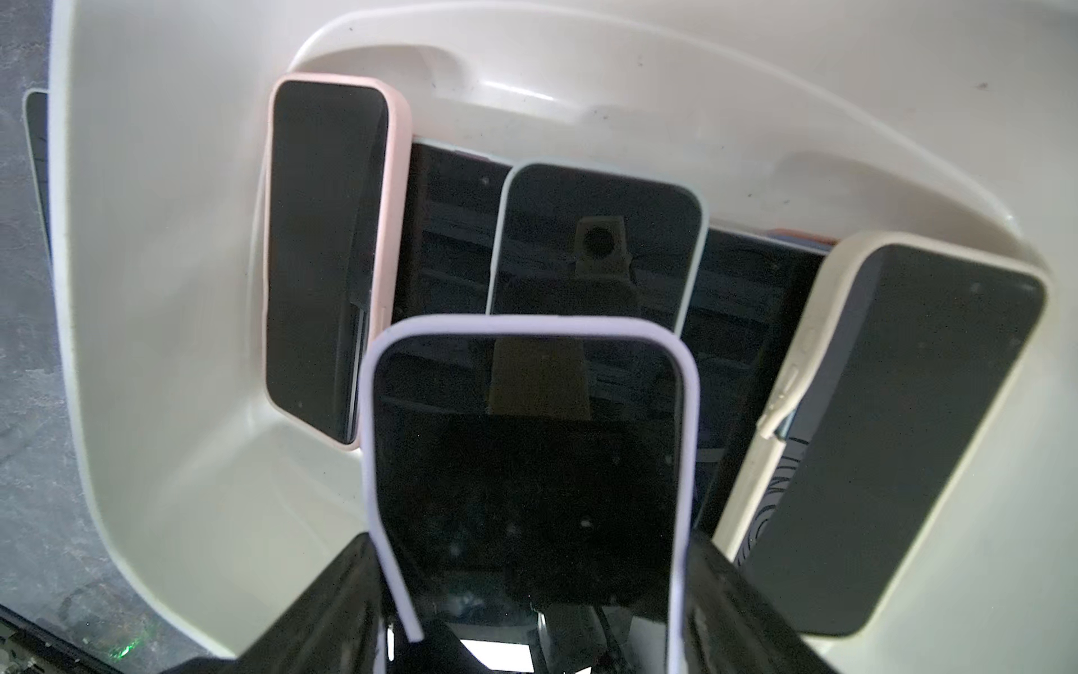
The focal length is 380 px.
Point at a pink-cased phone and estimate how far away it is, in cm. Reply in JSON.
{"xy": [398, 130], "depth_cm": 14.6}
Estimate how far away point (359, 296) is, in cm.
16.3
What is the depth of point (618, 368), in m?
0.084
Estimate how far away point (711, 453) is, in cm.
15.3
